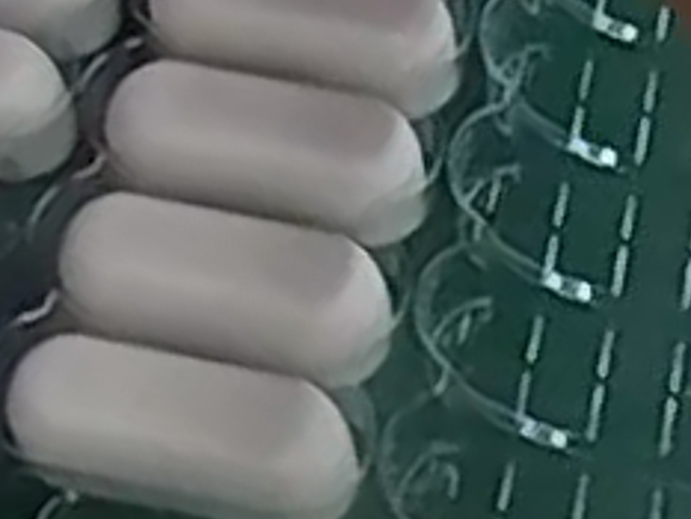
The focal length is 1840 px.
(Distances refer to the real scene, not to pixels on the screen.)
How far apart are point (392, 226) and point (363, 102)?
2.5 centimetres

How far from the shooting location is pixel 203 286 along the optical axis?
1.135 feet

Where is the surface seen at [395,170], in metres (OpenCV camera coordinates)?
(0.010, -0.017, 0.358)

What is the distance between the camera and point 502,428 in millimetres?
347

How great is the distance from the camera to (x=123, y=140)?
0.36 metres

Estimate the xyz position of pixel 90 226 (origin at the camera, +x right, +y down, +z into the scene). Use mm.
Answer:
(-49, -6, 350)

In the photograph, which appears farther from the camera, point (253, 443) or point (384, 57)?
point (384, 57)

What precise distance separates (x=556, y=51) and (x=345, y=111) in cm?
5.7

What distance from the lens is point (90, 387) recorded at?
335 millimetres

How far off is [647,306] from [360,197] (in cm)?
6.3

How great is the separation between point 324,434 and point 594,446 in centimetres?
5.3

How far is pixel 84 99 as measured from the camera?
37.6 cm

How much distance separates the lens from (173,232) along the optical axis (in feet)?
1.15

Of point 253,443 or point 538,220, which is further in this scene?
point 538,220

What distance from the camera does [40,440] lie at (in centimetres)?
33.6

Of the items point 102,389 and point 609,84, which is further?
point 609,84

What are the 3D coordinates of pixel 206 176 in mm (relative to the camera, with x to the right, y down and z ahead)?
(-27, -16, 356)

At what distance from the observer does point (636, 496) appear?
0.35m

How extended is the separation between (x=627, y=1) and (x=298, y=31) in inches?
2.85

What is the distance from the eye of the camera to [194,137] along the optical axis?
35.8 cm

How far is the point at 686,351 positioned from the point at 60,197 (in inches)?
4.95
